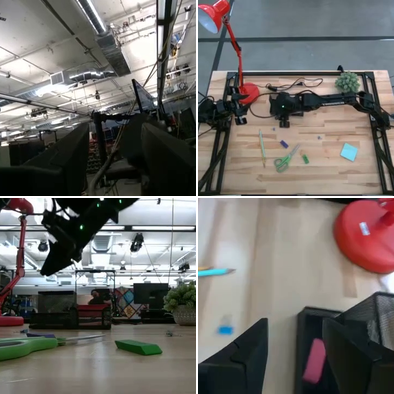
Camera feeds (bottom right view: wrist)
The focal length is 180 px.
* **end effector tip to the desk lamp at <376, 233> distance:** 10.6 inches
